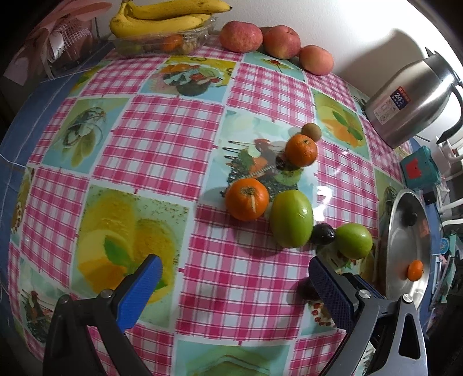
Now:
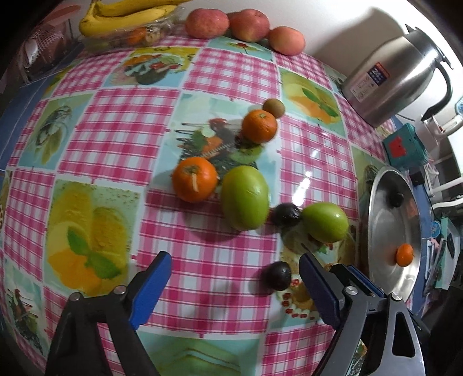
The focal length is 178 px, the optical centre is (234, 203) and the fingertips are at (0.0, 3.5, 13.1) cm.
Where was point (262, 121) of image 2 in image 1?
[305, 146]
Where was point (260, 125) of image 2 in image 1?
[304, 151]
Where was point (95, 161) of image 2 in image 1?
[137, 171]
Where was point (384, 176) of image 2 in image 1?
[402, 198]
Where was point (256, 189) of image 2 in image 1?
[304, 212]
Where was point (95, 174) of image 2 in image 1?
[138, 184]
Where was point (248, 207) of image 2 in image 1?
[298, 229]
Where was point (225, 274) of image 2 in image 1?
[267, 286]
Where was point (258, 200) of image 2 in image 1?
[306, 222]
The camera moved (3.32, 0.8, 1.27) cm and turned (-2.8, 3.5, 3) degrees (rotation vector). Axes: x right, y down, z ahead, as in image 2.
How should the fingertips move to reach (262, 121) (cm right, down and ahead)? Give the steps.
Match in image 1: (305, 146)
Lens distortion: too large to triangulate
Depth ~ 15.1 cm
Right of the camera ~ 2.6 cm
Down from the camera ~ -7.7 cm
From the fingertips = (right, down, depth) - fingertips = (2.6, -7.7, 15.1) - (0.0, 3.5, 13.1) = (2.6, -11.2, 2.0) cm
Between the fingers? no
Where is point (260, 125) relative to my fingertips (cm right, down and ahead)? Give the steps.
Match in image 1: (304, 151)
Lens distortion: too large to triangulate
Depth ~ 15.1 cm
Right of the camera ~ 2.4 cm
Down from the camera ~ -7.2 cm
From the fingertips = (right, down, depth) - fingertips = (2.4, -7.2, 15.1) - (0.0, 3.5, 13.1) = (2.4, -10.7, 2.0) cm
Between the fingers? no
